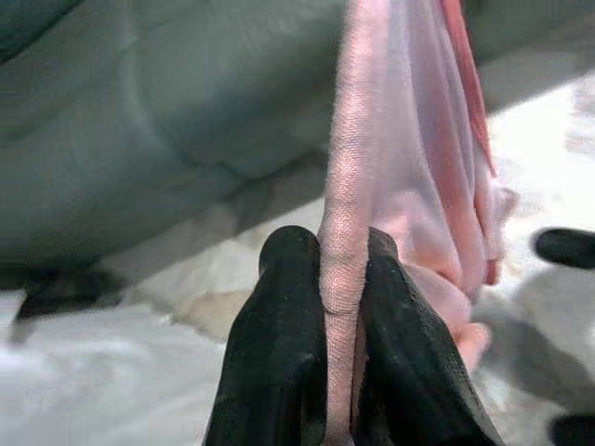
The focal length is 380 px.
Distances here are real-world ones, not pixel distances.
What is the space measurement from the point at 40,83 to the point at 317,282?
1.02 meters

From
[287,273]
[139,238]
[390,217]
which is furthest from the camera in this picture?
[139,238]

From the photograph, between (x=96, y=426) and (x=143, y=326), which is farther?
(x=143, y=326)

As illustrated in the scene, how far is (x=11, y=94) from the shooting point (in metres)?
0.86

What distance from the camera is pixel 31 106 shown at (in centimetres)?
83.5

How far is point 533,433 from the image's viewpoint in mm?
625

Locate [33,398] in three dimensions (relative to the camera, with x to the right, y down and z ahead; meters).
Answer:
(-0.354, 0.234, 0.497)

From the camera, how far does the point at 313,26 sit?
539 millimetres

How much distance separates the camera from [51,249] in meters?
0.85

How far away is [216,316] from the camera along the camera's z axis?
95.2 cm

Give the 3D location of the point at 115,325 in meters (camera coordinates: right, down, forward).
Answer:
(-0.382, 0.214, 0.775)

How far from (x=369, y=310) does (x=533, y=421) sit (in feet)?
2.47

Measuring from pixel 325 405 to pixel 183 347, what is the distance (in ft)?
2.71

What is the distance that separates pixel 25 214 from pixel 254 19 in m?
0.63

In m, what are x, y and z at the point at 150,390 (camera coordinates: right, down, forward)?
(-0.244, 0.274, 0.607)

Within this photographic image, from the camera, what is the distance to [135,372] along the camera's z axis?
2.107ft

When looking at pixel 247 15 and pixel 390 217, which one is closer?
pixel 390 217

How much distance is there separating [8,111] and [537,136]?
1148 mm

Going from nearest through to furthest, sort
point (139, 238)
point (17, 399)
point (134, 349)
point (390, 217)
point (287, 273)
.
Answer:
1. point (287, 273)
2. point (390, 217)
3. point (17, 399)
4. point (134, 349)
5. point (139, 238)

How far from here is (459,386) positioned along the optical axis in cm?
5.7

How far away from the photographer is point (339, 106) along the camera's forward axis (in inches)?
2.70

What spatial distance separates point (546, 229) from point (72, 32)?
1080mm

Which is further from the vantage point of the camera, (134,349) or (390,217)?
(134,349)
